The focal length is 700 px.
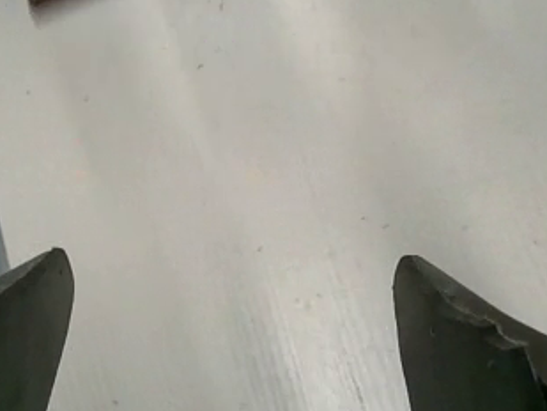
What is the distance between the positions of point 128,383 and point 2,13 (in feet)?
0.72

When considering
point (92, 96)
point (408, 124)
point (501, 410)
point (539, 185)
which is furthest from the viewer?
point (92, 96)

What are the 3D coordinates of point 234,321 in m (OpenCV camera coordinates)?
(-0.018, 0.053, 0.321)

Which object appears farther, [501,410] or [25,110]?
[25,110]

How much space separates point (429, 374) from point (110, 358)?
245 mm

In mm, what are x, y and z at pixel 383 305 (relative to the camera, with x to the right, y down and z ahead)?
(47, 43, 302)

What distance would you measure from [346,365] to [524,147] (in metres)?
0.12

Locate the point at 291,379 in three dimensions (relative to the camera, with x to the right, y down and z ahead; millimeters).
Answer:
(8, 77, 310)

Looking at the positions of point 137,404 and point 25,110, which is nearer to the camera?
point 137,404

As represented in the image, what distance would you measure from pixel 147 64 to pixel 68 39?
53 millimetres

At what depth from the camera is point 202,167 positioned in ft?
1.10

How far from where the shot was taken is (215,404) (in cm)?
31.9

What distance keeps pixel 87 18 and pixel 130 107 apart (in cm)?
5.9

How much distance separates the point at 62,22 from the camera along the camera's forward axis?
374 mm

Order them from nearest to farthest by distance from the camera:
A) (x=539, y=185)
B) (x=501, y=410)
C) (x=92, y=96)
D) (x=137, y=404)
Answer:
(x=501, y=410)
(x=539, y=185)
(x=137, y=404)
(x=92, y=96)

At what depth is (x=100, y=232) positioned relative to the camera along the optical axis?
350 millimetres

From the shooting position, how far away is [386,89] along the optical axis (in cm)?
31.3

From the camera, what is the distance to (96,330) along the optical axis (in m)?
0.34

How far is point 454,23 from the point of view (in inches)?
12.12

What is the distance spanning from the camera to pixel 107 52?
0.36 metres

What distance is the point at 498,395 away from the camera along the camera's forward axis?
0.09 metres

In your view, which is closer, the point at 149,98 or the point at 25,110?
the point at 149,98

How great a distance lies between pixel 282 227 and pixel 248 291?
0.03 metres
